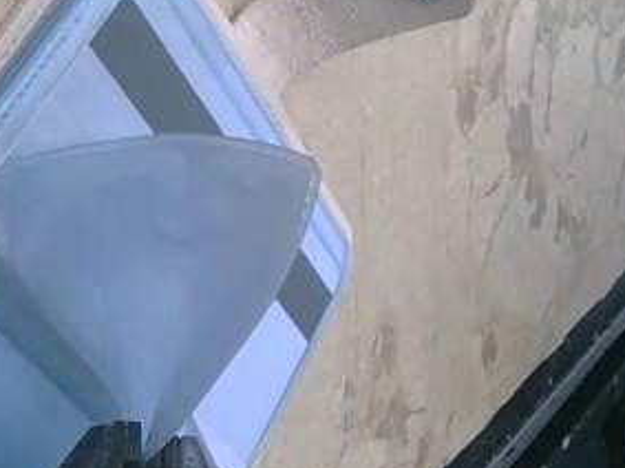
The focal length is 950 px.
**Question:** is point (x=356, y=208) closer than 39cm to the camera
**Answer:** yes

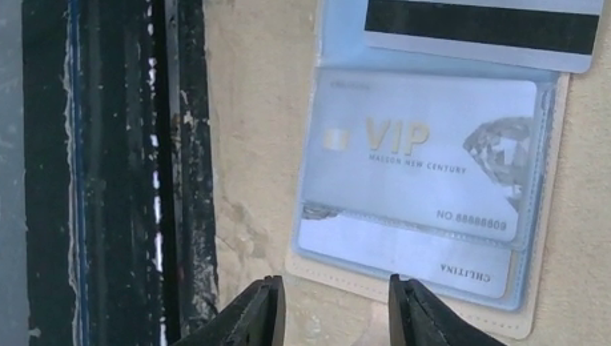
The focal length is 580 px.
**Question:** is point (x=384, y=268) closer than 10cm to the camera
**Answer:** no

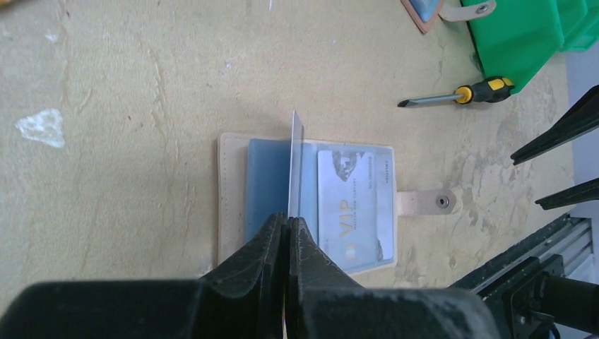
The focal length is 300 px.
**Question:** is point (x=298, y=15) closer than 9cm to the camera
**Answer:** no

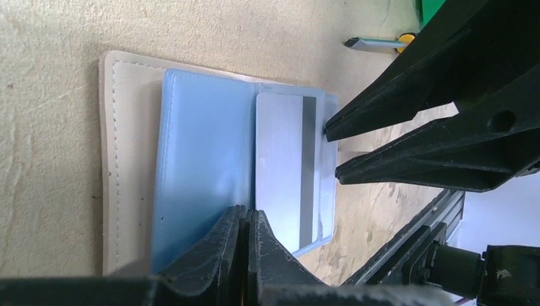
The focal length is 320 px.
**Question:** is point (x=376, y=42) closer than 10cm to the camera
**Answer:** no

